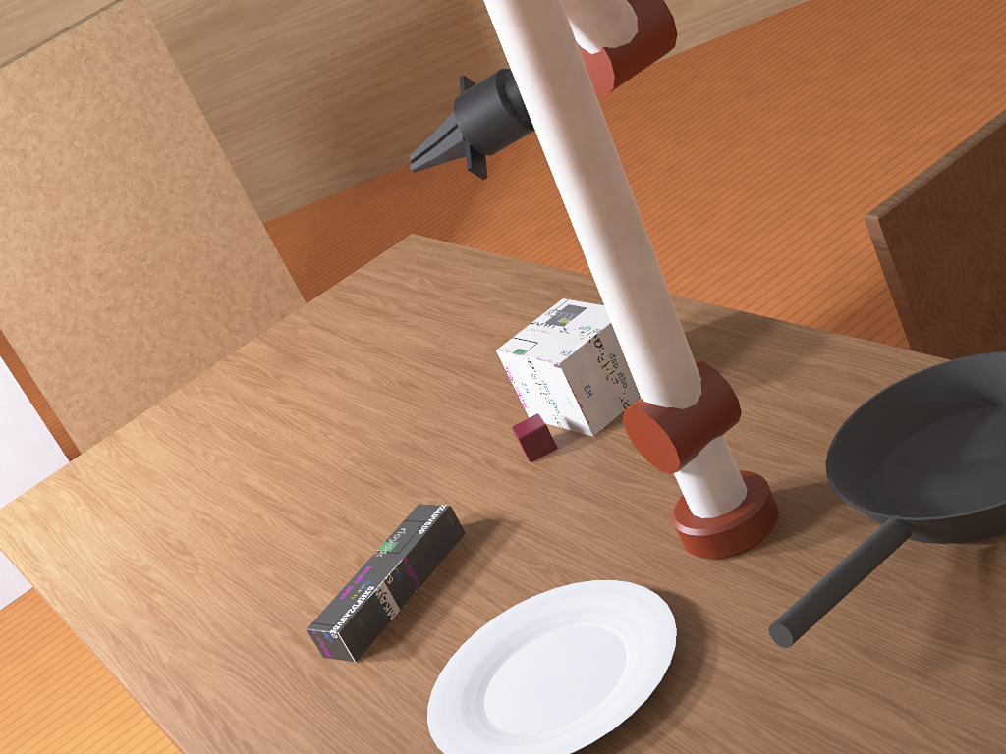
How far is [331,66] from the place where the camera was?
487.6 centimetres

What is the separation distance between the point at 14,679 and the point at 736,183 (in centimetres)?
196.5

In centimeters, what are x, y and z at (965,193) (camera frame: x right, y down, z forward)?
(75.0, -29.7, 259.0)

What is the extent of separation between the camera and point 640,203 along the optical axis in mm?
3943

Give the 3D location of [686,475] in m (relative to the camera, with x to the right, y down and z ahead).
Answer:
(0.163, 0.088, 1.418)

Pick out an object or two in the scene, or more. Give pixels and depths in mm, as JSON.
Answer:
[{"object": "block", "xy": [534, 437], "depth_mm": 1721}, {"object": "plate", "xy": [553, 671], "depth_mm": 1394}]

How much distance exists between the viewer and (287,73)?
192.57 inches

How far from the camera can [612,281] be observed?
1.32 metres

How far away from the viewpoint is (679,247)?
362.3 cm

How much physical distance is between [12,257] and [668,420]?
2.17m

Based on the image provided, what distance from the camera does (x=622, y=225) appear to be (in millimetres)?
1291

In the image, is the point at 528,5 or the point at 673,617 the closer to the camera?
the point at 528,5

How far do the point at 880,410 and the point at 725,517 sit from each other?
182 mm

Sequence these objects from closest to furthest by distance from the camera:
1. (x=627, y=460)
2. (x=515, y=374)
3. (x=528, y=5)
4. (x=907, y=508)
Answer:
1. (x=528, y=5)
2. (x=907, y=508)
3. (x=627, y=460)
4. (x=515, y=374)

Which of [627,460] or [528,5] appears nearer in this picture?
[528,5]

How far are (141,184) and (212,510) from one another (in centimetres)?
151.6

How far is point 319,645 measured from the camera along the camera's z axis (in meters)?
1.56

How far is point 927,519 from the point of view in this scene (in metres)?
1.29
